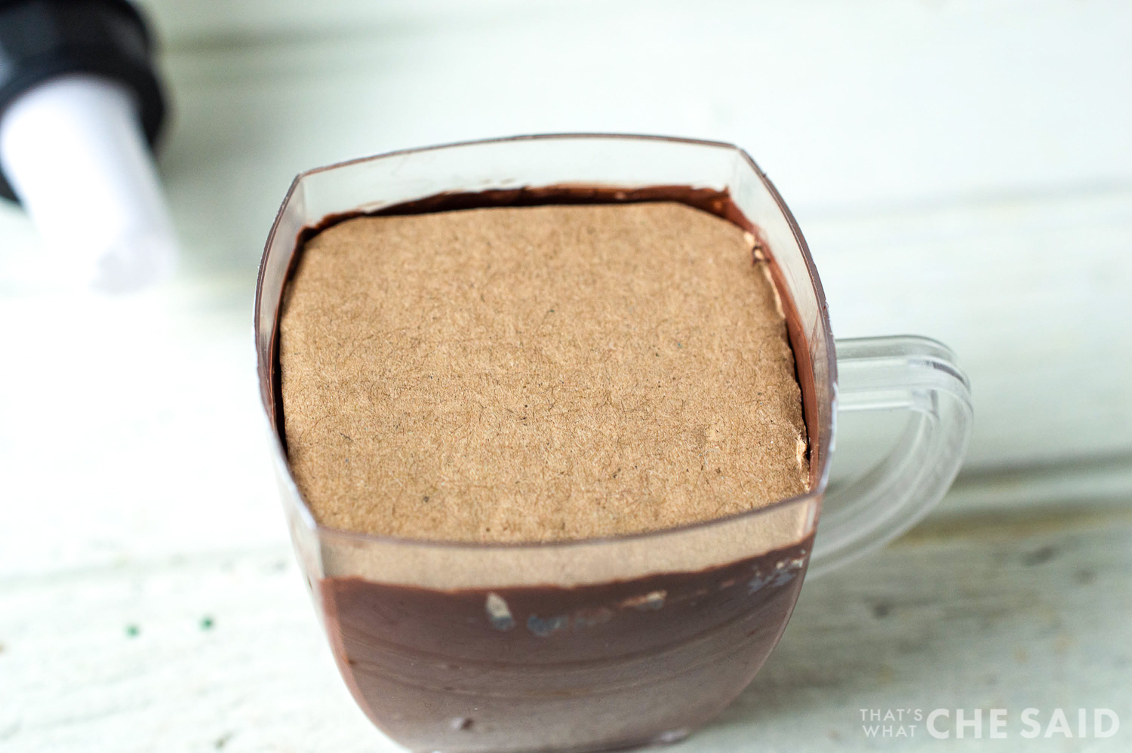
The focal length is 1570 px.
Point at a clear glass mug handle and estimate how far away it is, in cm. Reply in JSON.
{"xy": [912, 454], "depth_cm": 16.9}
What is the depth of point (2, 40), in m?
0.210
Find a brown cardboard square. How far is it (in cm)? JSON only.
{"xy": [538, 375], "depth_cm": 15.5}
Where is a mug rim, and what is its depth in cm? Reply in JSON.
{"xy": [583, 540], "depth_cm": 13.9}
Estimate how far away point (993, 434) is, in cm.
20.7
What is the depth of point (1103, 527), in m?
0.201
